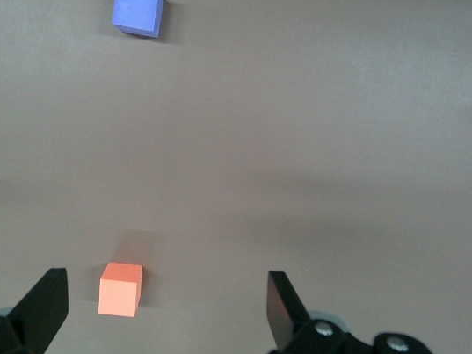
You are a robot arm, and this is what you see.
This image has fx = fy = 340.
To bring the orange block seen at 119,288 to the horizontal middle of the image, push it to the right.
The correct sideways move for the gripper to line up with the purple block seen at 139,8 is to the left.
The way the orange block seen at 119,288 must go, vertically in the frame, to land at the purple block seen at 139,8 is up.
